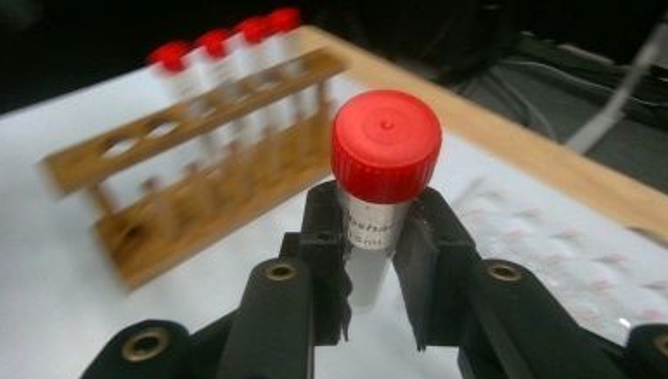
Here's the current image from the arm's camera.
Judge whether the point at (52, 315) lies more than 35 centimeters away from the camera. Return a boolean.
False

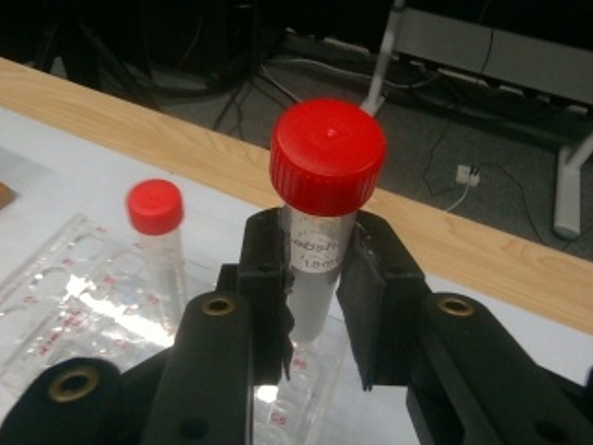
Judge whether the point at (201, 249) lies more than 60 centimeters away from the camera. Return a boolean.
False

